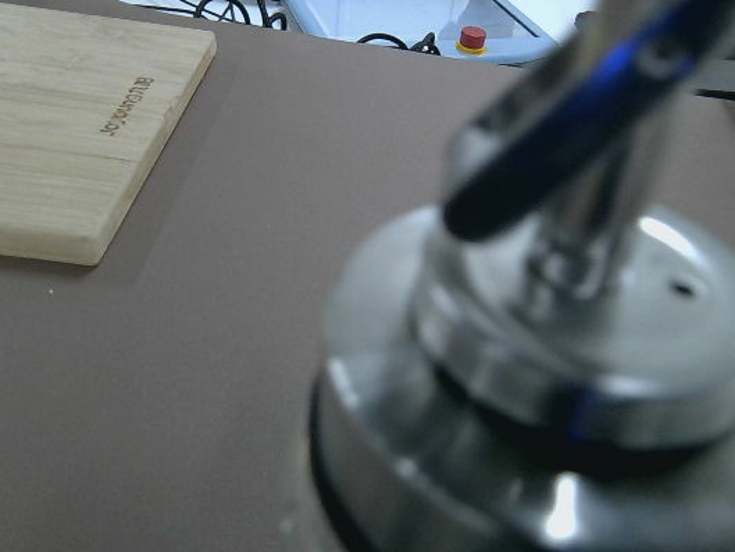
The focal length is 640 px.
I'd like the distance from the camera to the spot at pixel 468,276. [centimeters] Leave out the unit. 12.6
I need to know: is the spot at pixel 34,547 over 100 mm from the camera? yes
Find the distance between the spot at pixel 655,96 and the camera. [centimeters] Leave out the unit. 9.5
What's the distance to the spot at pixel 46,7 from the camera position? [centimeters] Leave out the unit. 47.3
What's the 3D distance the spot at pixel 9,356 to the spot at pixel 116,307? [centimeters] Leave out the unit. 4.4
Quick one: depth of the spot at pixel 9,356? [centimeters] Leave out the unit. 25.3
